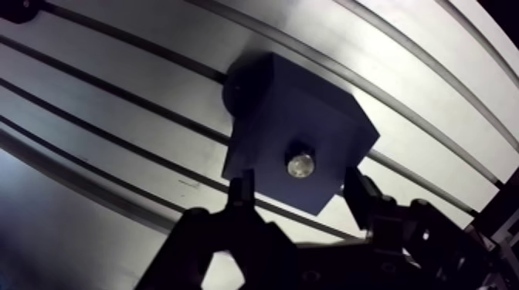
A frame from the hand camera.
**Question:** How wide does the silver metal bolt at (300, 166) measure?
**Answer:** ~1.6 centimetres

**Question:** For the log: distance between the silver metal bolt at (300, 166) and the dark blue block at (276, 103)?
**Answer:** ~4.0 centimetres

